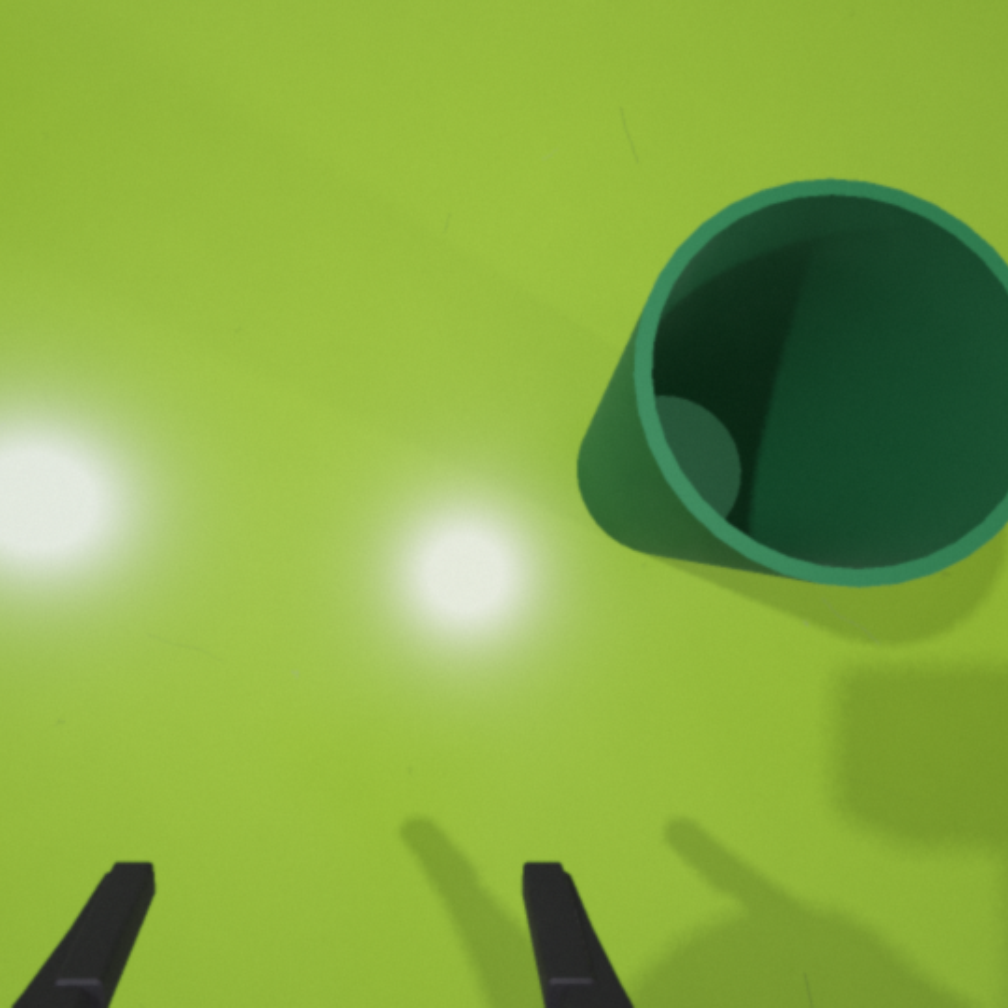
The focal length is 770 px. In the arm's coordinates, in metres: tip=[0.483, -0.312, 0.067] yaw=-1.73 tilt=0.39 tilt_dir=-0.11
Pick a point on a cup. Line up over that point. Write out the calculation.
Cup: pixel (824, 392)
Where the gripper would land: (368, 769)
Offset right in the image ≈ 0.111 m
Offset up in the image ≈ 0.097 m
Image right, in the arm's axes = (cos(yaw), sin(yaw)) = (cos(-1.73), sin(-1.73)) = (-0.159, -0.987)
Image up, in the arm's axes = (-sin(yaw), cos(yaw)) = (0.987, -0.159)
Move = offset right × image right + offset up × image up = 0.111 × (-0.159, -0.987) + 0.097 × (0.987, -0.159) = (0.078, -0.125) m
Goal = tip + move = (0.483, -0.312) + (0.078, -0.125) = (0.561, -0.437) m
Length of the move = √(0.078² + (-0.125)²) = 0.147 m
Lined up before moving (within 0.02 m)? 0.147 ≥ 0.02, so no
